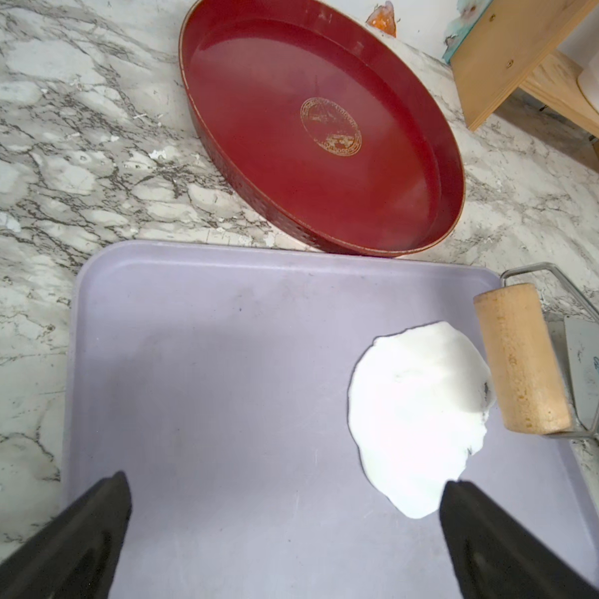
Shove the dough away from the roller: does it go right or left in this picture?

left

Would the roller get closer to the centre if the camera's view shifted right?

yes

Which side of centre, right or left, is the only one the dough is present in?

right

